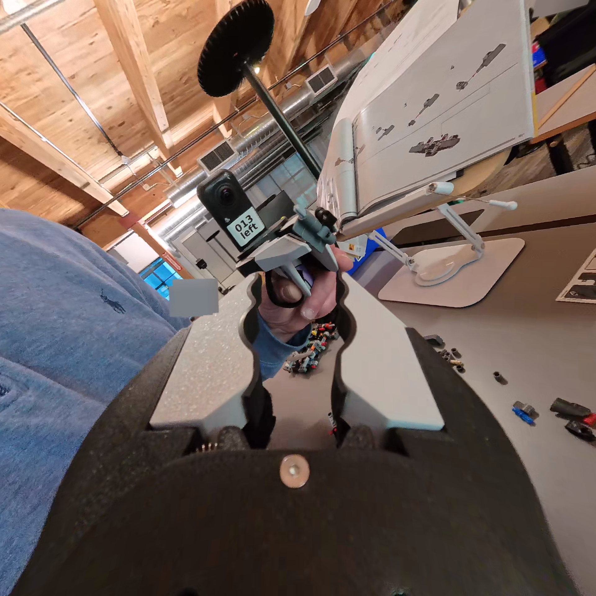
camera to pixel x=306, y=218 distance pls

approx. 0.5 ft

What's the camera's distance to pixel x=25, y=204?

approx. 10.6 ft

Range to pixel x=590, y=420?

approx. 0.6 ft

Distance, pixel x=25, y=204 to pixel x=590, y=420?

approx. 16.4 ft

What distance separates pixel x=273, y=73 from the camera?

approx. 15.0 ft

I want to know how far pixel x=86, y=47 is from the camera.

approx. 7.4 ft

